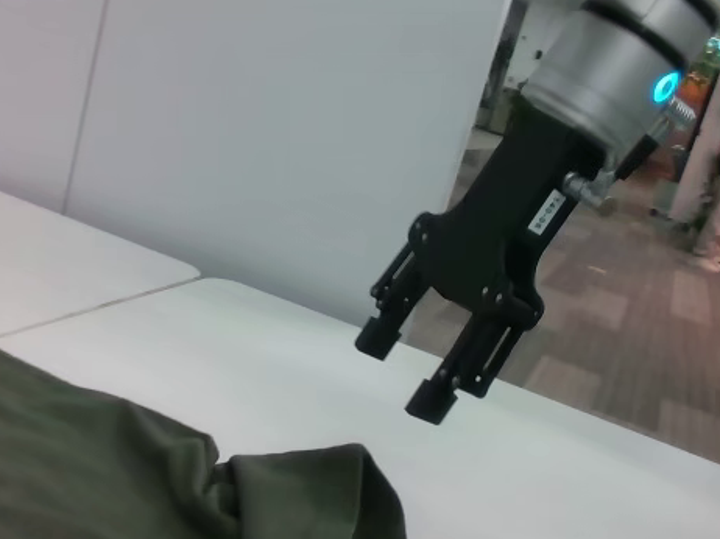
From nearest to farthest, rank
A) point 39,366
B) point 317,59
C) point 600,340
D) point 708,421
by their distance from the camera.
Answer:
1. point 39,366
2. point 317,59
3. point 708,421
4. point 600,340

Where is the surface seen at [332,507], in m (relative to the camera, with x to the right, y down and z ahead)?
(-0.014, 0.123, 0.490)

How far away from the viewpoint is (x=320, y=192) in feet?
2.99

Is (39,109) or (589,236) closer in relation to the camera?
(39,109)

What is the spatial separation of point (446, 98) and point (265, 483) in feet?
1.54

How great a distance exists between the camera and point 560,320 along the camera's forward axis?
391.3 centimetres

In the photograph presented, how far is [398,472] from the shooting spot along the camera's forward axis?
0.60m

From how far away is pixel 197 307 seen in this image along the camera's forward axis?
80.7 centimetres

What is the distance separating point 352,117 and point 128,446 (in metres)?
0.45

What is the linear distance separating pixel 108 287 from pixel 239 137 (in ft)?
0.70

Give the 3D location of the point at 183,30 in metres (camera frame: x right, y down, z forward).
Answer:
(-0.172, -0.233, 0.925)

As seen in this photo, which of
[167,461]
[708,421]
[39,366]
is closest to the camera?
[167,461]

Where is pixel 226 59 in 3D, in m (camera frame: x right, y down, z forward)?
(-0.129, -0.203, 0.917)

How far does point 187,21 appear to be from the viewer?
0.92m

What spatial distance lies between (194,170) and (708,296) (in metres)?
4.73

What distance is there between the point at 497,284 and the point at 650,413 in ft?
9.31

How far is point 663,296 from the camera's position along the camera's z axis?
488.6cm

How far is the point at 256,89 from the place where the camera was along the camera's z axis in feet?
3.00

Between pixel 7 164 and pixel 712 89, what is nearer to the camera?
pixel 7 164

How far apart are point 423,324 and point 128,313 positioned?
8.759 ft

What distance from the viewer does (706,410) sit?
3249 millimetres

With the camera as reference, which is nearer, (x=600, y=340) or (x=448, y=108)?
(x=448, y=108)

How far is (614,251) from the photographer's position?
582.3cm
